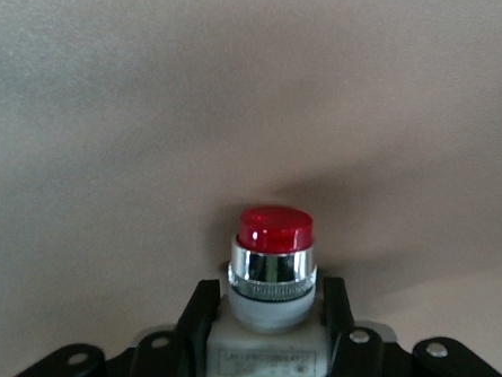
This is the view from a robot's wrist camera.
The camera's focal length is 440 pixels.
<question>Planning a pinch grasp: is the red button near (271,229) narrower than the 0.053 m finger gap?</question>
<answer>yes</answer>
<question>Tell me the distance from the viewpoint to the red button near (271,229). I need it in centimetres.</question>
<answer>roughly 13.3 cm</answer>
